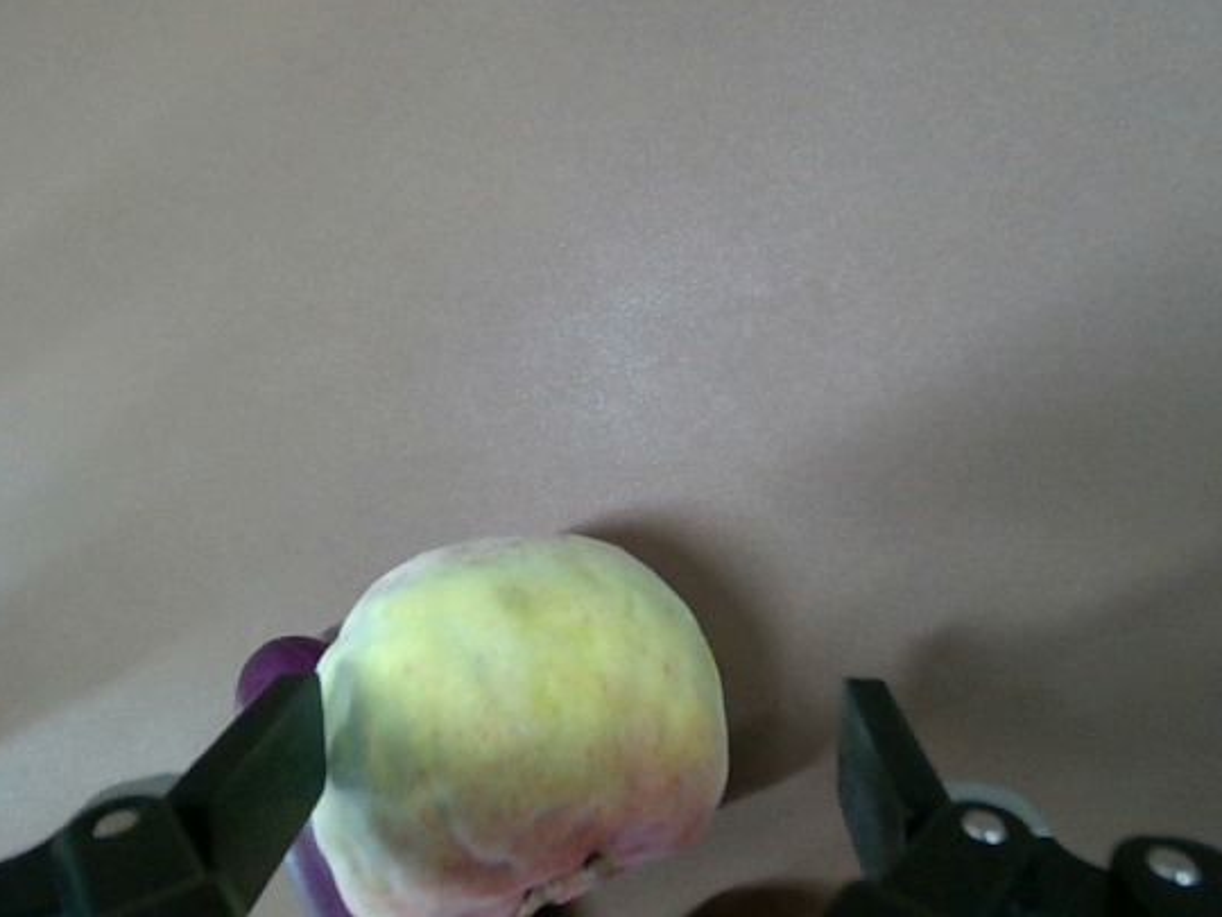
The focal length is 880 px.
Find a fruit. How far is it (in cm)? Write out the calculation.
Position in the image: (530, 741)
Edges: (326, 726), (723, 726)
Span in pixels = 723 - 326 = 397 px
Real span: about 7.2 cm
Depth = focal length * real span / span in pixels = 880 * 7.2 / 397 = 16.0 cm
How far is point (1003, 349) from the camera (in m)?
0.18
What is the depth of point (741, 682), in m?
0.20
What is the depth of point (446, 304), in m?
0.23
